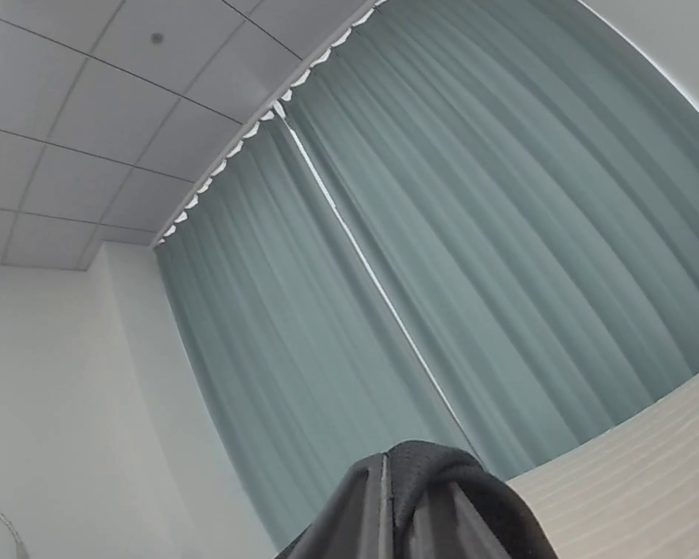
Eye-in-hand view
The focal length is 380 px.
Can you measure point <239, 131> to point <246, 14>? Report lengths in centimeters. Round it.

about 87 cm

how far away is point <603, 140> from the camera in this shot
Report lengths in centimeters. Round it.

about 136 cm

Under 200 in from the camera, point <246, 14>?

yes

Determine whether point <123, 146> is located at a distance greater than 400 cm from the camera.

no

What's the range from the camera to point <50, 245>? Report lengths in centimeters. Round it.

about 244 cm

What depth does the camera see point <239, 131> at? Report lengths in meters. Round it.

about 2.51 m

